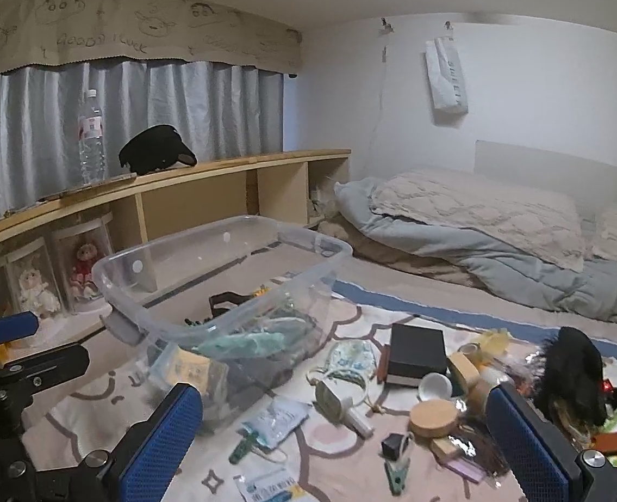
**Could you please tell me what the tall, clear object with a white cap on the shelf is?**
A plastic bottle

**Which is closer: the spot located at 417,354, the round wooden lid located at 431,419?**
round wooden lid

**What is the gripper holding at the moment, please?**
Nothing

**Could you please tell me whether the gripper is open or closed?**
Open

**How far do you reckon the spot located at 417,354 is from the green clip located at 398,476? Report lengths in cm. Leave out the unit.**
21.8

